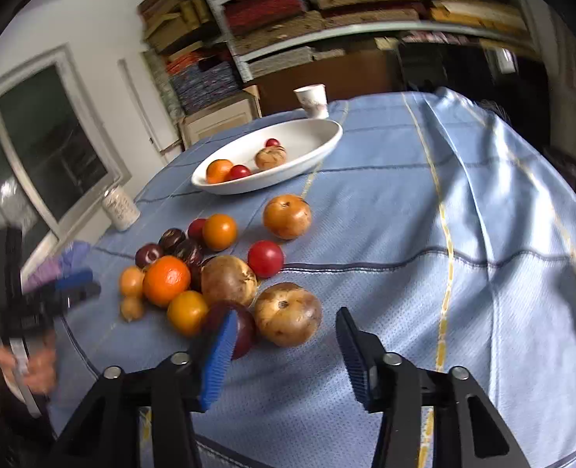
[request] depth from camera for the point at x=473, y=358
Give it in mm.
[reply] 95 mm.
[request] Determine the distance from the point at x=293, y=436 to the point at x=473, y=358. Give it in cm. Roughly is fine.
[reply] 11 cm.
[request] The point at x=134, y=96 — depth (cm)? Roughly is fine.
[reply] 120 cm.
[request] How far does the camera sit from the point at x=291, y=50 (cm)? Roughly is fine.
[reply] 113 cm.
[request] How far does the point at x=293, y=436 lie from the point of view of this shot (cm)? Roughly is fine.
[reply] 10 cm.
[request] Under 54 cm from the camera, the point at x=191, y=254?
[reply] Yes.
